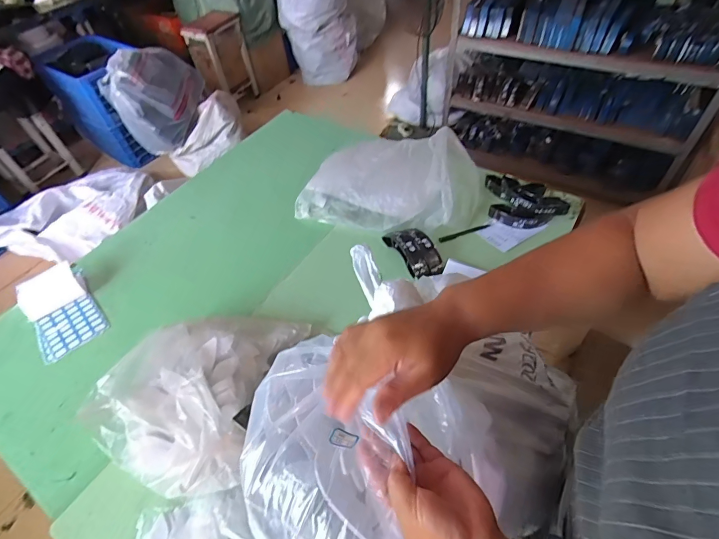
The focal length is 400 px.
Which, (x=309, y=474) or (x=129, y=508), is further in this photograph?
(x=129, y=508)

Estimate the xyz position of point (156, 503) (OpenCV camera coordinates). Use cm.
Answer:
(-33.6, 38.7, 67.1)

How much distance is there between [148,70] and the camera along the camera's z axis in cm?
191.6

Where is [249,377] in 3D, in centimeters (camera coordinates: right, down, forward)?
(-20.1, 19.7, 73.4)

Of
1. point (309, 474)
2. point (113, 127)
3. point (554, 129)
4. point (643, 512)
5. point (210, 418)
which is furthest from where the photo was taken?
point (113, 127)

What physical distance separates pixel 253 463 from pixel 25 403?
25.38 inches

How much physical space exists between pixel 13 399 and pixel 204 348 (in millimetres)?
416

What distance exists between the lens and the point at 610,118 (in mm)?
1655

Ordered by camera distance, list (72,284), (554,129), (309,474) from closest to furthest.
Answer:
1. (309,474)
2. (72,284)
3. (554,129)

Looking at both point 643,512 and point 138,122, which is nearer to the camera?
point 643,512

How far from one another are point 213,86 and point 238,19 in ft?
1.44

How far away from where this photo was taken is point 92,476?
71.1 cm

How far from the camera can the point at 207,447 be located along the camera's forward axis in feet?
2.10

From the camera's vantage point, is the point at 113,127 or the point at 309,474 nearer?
the point at 309,474

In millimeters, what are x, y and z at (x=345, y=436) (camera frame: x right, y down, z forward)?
(-13, 169, 405)

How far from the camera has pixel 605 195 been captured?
1923 mm

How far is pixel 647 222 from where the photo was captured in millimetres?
344

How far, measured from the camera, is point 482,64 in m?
2.10

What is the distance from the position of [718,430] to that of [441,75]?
7.481ft

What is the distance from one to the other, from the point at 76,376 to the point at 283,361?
571 mm

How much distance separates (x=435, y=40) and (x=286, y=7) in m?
1.08

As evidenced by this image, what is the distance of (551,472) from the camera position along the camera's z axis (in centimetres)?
61.3

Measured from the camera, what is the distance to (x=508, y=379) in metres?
0.58
